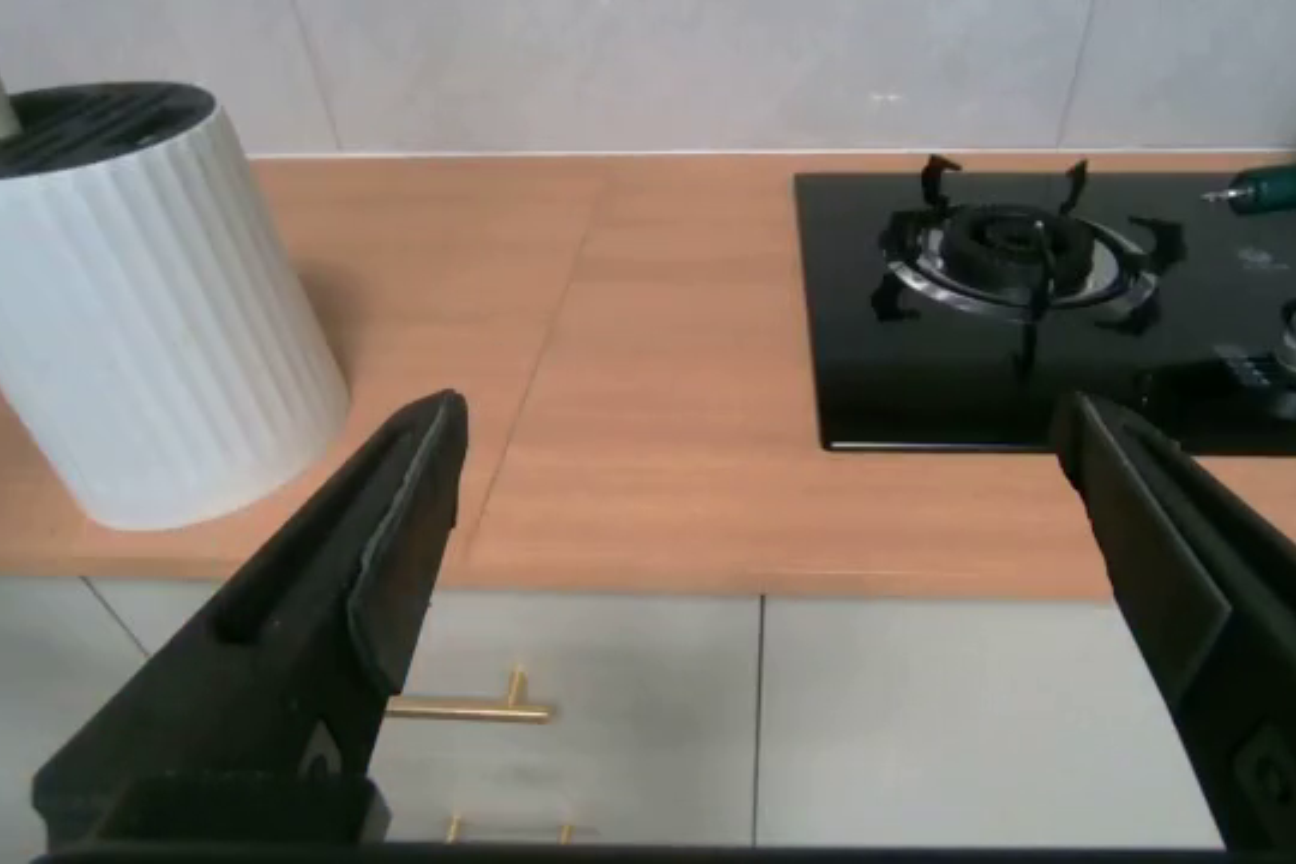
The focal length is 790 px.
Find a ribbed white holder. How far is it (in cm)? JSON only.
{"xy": [121, 286], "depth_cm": 36.1}
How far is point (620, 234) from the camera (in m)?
0.653
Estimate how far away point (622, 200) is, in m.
0.699
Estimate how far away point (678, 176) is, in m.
0.734
